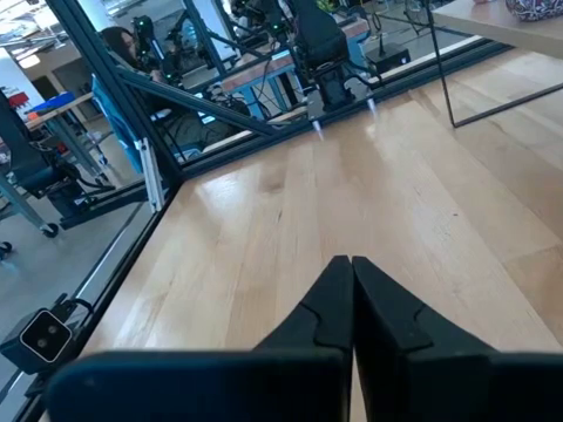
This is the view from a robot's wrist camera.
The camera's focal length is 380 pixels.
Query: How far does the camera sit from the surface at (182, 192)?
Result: 74.3 centimetres
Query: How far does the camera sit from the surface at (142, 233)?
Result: 64.4 centimetres
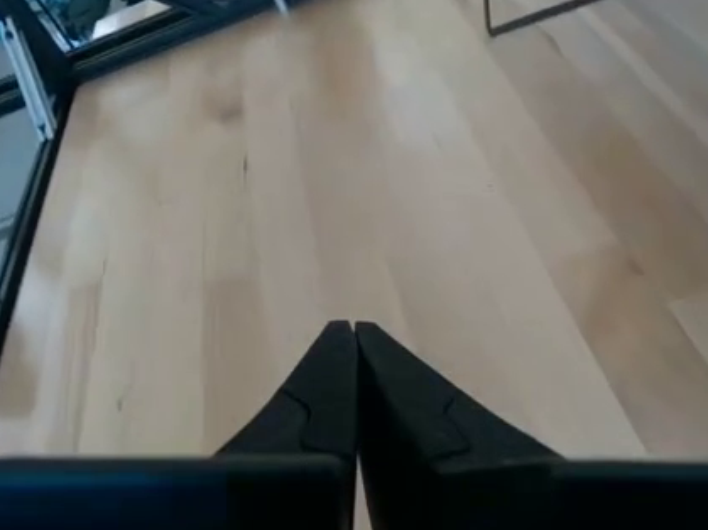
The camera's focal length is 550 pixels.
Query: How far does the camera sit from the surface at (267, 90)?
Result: 56.4 centimetres
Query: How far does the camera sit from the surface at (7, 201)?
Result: 59.5 centimetres
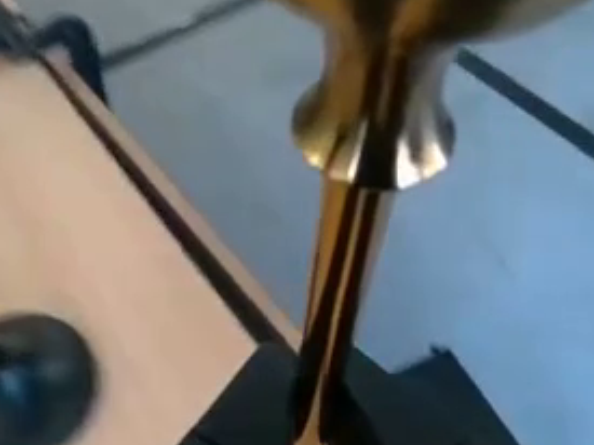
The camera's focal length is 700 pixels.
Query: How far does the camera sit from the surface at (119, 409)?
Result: 28.4 centimetres
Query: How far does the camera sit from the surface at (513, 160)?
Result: 175.0 centimetres
